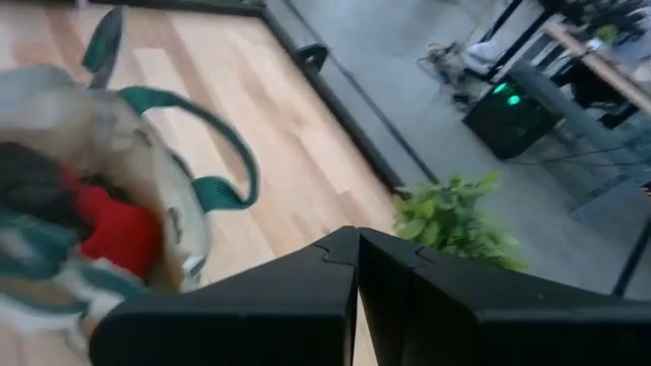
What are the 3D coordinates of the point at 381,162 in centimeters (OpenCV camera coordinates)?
(9.3, -3.7, 54.3)

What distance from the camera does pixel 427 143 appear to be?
7.891ft

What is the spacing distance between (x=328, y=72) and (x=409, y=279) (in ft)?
8.209

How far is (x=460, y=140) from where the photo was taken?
2.617 metres

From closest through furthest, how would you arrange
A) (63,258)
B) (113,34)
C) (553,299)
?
(553,299) → (63,258) → (113,34)

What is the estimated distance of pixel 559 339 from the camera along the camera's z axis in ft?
0.119

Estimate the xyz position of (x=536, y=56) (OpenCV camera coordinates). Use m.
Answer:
(1.746, -1.063, 2.711)

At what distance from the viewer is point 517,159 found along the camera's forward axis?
2822 mm

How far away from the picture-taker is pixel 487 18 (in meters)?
3.526

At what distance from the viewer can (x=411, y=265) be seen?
6.1 cm

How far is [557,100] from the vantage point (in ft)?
7.933

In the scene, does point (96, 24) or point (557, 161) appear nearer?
point (96, 24)

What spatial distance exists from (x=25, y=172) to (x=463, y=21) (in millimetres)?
5008

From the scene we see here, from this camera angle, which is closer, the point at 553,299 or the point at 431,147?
the point at 553,299

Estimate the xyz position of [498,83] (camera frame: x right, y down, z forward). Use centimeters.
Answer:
(137.8, -80.3, 261.0)

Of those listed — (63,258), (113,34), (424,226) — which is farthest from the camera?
(424,226)

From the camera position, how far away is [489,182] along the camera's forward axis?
1.102 ft

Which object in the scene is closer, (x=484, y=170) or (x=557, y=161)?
(x=484, y=170)

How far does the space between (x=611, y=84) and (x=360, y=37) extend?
1965 mm

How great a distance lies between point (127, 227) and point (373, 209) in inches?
13.47

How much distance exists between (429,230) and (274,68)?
41.9 cm

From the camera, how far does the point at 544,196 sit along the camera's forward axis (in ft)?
8.614

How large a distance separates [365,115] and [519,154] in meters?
1.368
